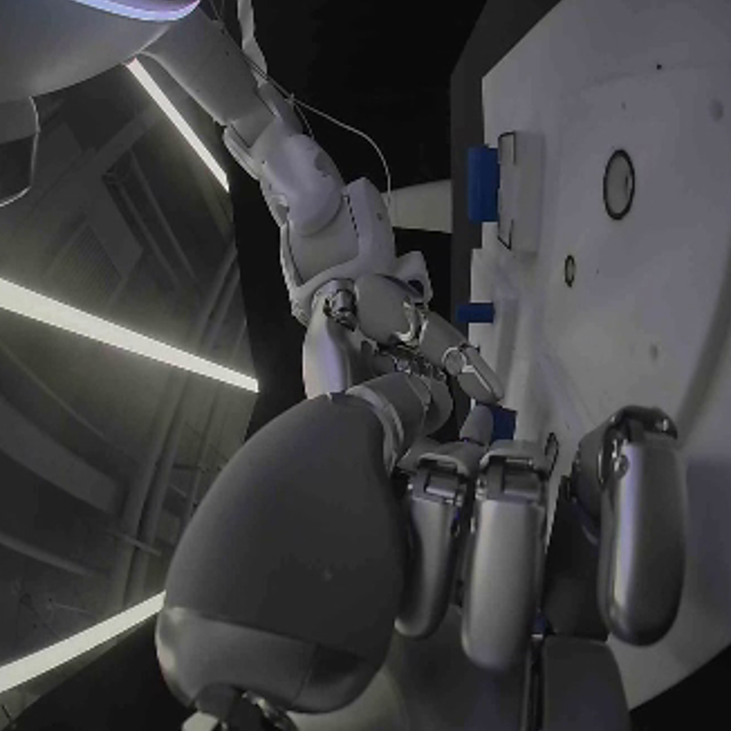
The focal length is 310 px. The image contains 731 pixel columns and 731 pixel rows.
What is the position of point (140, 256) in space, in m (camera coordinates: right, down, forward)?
(-2.083, -0.872, 2.357)

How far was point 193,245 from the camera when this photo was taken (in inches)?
124.62

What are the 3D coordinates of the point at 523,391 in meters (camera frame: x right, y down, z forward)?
(0.107, 0.012, 0.190)

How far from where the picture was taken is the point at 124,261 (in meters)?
2.170

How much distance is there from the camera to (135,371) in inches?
95.32

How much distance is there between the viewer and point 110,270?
2.030 metres

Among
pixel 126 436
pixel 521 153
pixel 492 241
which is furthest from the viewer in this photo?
pixel 126 436

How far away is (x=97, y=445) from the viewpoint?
77.50 inches

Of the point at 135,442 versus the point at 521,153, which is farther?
the point at 135,442

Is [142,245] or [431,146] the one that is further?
[142,245]

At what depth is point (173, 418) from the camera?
9.074 ft

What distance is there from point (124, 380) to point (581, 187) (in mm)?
3155

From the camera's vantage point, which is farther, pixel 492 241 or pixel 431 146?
pixel 431 146

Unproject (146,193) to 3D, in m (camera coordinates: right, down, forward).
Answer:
(-1.977, -1.317, 2.254)

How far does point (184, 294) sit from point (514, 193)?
12.405ft

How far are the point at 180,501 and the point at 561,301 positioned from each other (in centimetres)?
385.2

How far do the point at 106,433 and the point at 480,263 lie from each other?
118.70 inches

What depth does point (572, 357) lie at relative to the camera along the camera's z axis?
0.119m

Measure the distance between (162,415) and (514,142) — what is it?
10.419ft

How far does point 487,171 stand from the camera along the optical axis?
22.6cm

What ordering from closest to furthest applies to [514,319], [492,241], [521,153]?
[521,153], [514,319], [492,241]

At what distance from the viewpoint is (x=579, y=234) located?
0.359 ft

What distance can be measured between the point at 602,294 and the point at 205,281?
163.24 inches
